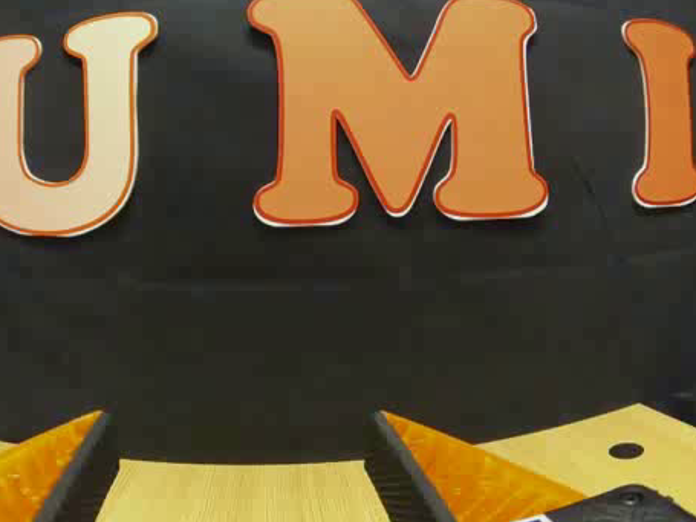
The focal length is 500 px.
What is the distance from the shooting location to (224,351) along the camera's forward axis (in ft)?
1.94

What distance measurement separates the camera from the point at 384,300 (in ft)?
2.07

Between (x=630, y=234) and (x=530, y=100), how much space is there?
0.833 feet

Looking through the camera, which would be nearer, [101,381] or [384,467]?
[384,467]

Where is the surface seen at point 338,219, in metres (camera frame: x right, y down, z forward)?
(-0.011, -0.056, 0.591)

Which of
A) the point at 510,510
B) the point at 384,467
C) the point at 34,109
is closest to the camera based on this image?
the point at 510,510

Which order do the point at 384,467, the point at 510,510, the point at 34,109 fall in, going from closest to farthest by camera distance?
the point at 510,510 < the point at 384,467 < the point at 34,109

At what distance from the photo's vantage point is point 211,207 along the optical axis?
56.7 cm

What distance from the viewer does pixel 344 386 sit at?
633mm

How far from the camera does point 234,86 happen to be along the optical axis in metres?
0.55

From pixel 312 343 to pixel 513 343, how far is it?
11.27 inches

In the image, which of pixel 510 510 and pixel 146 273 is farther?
pixel 146 273

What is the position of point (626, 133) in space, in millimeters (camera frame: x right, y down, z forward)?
(405, -182, 592)

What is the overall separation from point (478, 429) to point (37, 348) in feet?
2.11

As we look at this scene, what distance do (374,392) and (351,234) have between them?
0.802ft

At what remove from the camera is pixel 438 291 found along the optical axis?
2.122ft

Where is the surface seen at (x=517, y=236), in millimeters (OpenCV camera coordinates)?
(237, -32, 651)

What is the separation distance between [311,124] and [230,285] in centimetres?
24.3

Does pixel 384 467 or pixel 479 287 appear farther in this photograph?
pixel 479 287

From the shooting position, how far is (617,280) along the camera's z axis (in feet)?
2.02

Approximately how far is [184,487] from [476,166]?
23.25 inches

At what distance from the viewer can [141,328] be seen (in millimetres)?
568

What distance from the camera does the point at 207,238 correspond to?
22.43 inches
